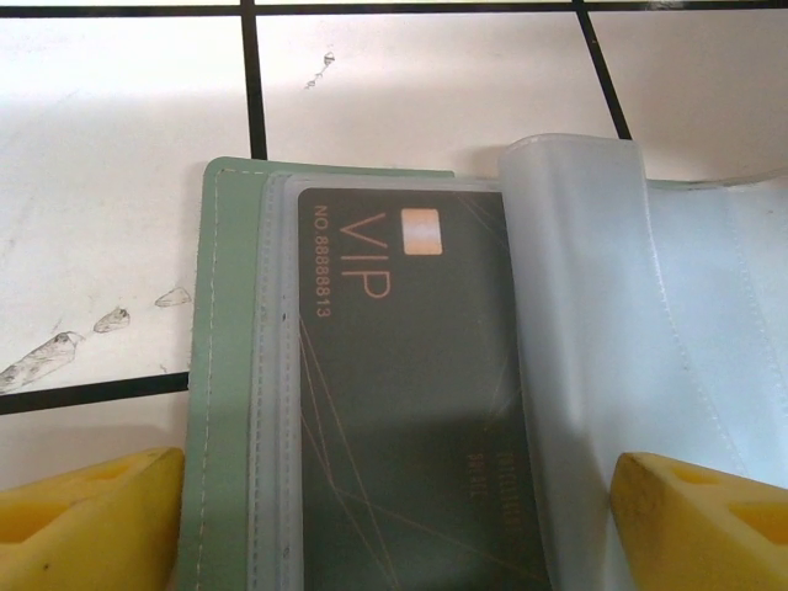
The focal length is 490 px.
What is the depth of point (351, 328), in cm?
10.0
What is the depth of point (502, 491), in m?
0.095
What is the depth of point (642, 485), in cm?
8.4
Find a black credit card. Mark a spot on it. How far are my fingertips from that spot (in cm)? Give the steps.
Where the fingertips would meet: at (399, 475), depth ≈ 9.4 cm
Black credit card: at (420, 501), depth ≈ 9.2 cm
Ahead = object depth − fingertip depth = 9.2 − 9.4 = -0.2 cm
Right of the fingertips ≈ 0.4 cm
Down from the fingertips ≈ 0.4 cm
Straight-line distance = √(ahead² + right² + down²) = √((-0.2)² + 0.4² + 0.4²) = 0.6 cm
